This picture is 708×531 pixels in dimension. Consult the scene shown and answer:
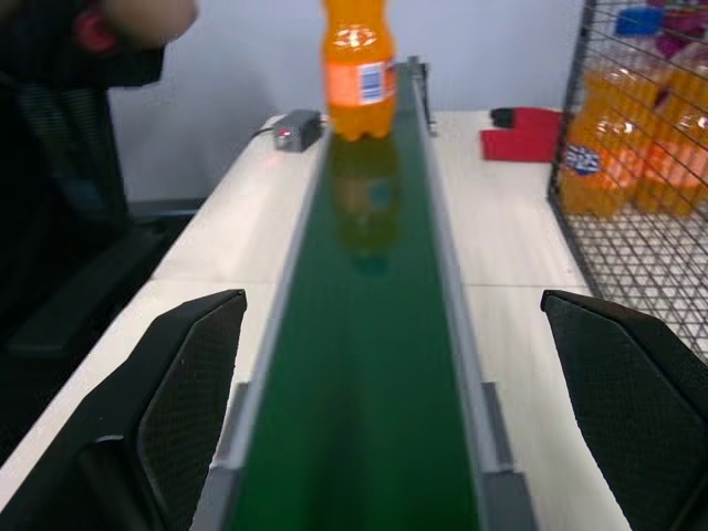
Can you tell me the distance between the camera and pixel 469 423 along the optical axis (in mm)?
159

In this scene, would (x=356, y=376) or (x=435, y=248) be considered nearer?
(x=356, y=376)

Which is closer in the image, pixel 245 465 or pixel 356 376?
pixel 245 465

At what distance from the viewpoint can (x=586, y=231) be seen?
37.2 centimetres

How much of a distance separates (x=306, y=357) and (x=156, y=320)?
0.376ft

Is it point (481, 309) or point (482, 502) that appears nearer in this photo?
point (482, 502)

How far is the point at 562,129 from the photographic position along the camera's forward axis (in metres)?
0.380

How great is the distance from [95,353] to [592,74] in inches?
17.02

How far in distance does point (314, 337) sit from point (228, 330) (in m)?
0.109

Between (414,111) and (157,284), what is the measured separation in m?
0.298

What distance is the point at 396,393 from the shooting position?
170 millimetres

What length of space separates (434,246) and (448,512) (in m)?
0.145

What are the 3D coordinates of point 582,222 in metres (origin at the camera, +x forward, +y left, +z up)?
(0.384, -0.203, 0.038)

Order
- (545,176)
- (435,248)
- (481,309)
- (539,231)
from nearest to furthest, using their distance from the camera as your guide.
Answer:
(435,248) → (481,309) → (539,231) → (545,176)

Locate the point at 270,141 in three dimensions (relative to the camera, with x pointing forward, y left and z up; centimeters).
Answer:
(62.1, 11.6, 17.7)

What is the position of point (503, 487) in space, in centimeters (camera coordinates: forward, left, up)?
(13.9, -4.9, -7.1)

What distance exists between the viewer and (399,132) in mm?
400

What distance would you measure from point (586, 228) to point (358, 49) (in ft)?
0.805

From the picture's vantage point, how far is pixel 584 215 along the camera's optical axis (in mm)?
386

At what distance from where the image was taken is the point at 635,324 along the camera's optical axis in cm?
7.4

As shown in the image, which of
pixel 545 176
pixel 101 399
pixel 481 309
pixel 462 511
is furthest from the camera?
pixel 545 176

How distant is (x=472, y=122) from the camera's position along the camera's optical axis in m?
0.596

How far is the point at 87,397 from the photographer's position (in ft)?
0.202
